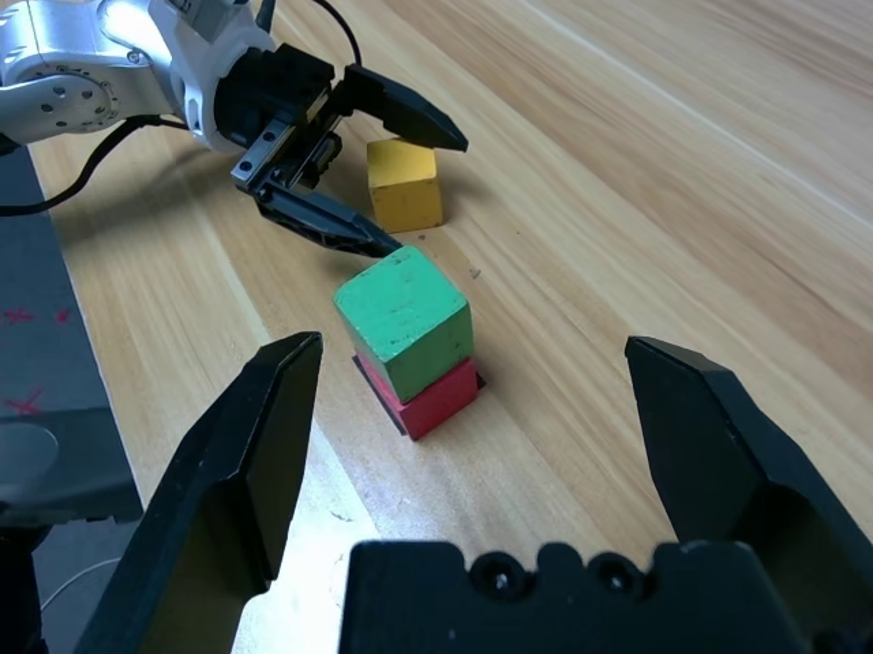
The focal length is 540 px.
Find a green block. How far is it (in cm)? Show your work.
Pixel: (407, 319)
Edge pixels: (370, 269), (446, 372)
Apparent span = √((446 - 370)² + (372 - 269)²) = 128 px
Physical span ≈ 5.3 cm
Depth = focal length · physical span / apparent span = 540 · 5.3 / 128 = 22.4 cm
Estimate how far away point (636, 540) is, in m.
0.22
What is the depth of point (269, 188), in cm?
27.2
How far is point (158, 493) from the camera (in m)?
0.08
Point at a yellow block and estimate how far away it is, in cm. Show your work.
Pixel: (404, 190)
Edge pixels: (398, 140), (410, 229)
Apparent span = √((410 - 398)² + (229 - 140)²) = 90 px
Physical span ≈ 5.2 cm
Depth = focal length · physical span / apparent span = 540 · 5.2 / 90 = 31.2 cm
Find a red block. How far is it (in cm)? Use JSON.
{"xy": [453, 391], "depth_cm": 24.6}
